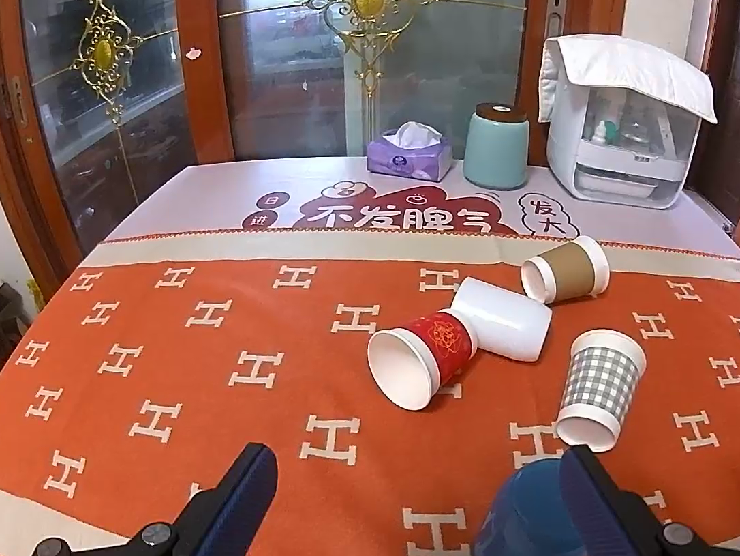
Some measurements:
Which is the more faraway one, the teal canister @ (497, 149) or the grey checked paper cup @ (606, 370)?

the teal canister

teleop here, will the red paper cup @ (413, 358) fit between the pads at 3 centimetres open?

nope

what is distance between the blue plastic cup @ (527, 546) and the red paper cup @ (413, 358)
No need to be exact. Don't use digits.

nineteen centimetres

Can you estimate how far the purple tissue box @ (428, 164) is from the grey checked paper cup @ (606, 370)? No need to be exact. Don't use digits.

fifty-two centimetres

